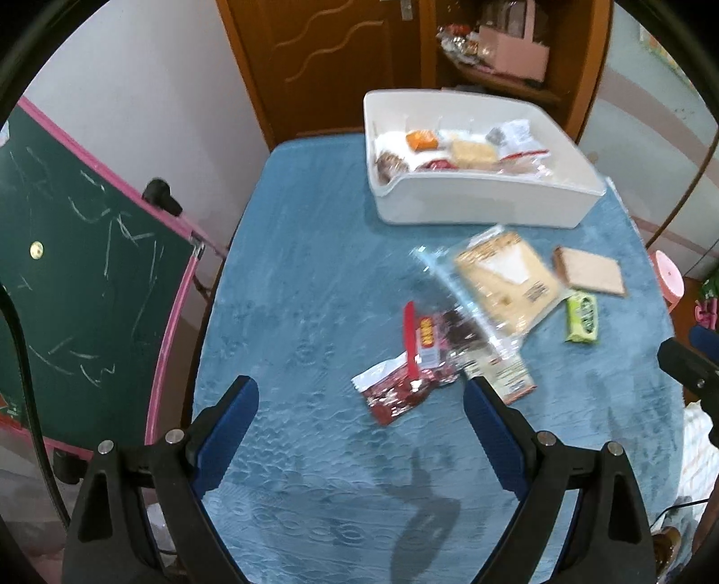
Is the distance from the camera to the point at (379, 165) greater than the distance to the dark red packet at (396, 395)? (yes/no)
If something is missing from the image, reply not visible. Answer: yes
Depth of the point at (331, 343) from the viewer? Reply in plain English. Answer: 10.5 in, roughly.
At which pixel can you see the white bin, and how far away, in inches? If something is missing from the image, reply not visible. Answer: (476, 205), 10.9 in
From where this photo was taken, how far away is the green packet? Reply in plain English. If something is missing from the image, reply not visible. Answer: 8.9 in or so.
How far off is the point at (242, 129) from whoever took this picture? Reply in plain English. Answer: It's 41.7 in away.
